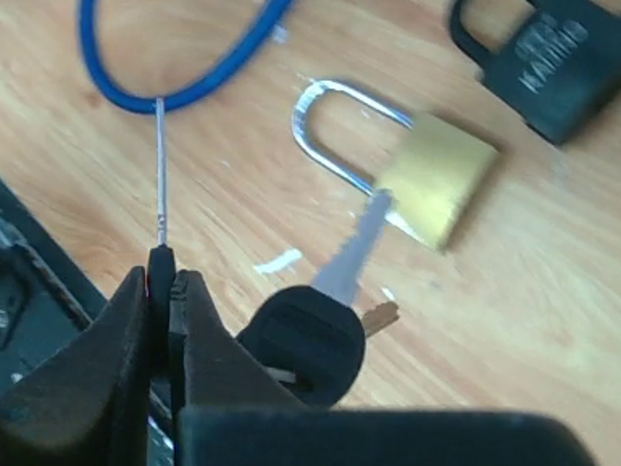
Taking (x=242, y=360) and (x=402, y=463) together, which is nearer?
(x=402, y=463)

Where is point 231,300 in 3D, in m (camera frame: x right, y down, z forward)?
(-0.051, 0.042, 0.434)

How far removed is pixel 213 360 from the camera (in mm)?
95

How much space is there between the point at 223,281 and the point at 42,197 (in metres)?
0.202

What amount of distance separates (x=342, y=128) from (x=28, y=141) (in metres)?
0.303

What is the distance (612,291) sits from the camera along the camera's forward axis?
0.321 m

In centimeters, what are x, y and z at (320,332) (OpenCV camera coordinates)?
(0.2, 2.5, 17.9)

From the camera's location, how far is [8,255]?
560mm

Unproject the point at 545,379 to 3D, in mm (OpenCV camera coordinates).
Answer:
(103, 65, 335)

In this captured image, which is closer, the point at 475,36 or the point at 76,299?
the point at 475,36

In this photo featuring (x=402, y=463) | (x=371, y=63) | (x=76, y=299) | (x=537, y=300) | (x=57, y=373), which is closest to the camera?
(x=402, y=463)

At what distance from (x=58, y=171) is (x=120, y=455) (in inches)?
19.76

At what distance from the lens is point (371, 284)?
1.252ft

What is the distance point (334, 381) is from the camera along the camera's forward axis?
17.9 cm

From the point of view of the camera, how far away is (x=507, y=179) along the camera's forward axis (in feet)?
1.129

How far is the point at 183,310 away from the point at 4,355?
51.2 cm

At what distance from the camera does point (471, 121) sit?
0.354m

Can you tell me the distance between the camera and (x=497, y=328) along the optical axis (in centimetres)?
34.7

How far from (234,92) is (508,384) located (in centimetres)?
22.9

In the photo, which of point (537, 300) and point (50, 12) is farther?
point (50, 12)

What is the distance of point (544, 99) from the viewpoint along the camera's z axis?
310mm

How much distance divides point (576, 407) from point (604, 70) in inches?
5.69

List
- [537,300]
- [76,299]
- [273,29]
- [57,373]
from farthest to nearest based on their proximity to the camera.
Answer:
[76,299], [273,29], [537,300], [57,373]
